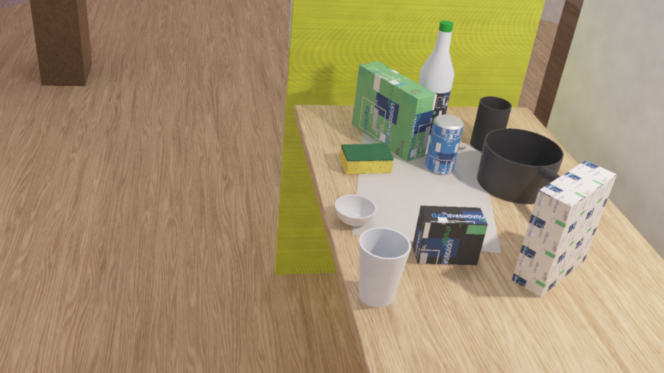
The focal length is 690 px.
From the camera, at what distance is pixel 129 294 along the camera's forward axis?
6.727ft

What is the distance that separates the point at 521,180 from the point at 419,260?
0.332 meters

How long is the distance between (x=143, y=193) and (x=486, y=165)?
1.429 metres

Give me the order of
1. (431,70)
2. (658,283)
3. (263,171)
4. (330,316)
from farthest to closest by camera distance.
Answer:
(263,171)
(330,316)
(431,70)
(658,283)

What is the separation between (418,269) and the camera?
1.264 metres

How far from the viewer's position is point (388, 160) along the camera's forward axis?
59.91 inches

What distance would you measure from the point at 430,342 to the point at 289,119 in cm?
94.2

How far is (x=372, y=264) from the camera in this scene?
1110 millimetres

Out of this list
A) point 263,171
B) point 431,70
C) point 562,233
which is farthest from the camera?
point 263,171

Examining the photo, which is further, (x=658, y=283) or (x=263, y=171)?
(x=263, y=171)

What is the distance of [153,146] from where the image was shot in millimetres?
2786

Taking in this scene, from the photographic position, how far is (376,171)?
60.18 inches

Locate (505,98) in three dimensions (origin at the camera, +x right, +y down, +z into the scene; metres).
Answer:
(0.493, -0.252, 1.978)

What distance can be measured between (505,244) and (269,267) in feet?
3.372

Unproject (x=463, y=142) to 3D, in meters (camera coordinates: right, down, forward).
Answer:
(0.322, -0.108, 1.701)

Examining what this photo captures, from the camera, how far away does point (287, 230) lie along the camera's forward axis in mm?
2104

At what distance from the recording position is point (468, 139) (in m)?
1.717

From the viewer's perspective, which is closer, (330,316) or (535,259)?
(535,259)

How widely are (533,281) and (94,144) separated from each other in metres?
2.034

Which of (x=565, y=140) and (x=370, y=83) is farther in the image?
(x=565, y=140)

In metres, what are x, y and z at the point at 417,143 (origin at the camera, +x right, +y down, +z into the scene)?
(0.195, -0.097, 1.581)

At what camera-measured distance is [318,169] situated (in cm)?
152.6

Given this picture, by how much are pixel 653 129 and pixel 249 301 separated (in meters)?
1.197
